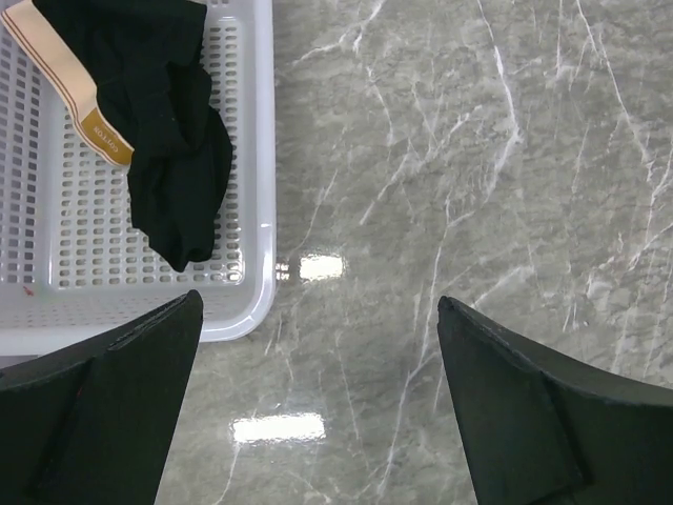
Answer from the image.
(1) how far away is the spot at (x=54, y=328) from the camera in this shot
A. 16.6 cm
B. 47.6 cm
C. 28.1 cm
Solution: C
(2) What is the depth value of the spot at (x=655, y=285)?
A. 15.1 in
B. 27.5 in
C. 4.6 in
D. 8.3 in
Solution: A
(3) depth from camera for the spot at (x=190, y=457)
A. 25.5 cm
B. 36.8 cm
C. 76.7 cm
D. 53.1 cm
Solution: B
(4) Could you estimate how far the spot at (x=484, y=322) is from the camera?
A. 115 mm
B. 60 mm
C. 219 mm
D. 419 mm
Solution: A
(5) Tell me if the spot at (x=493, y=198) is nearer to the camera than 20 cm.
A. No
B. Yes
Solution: A
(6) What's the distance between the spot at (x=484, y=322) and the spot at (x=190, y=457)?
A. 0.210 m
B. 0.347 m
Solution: B
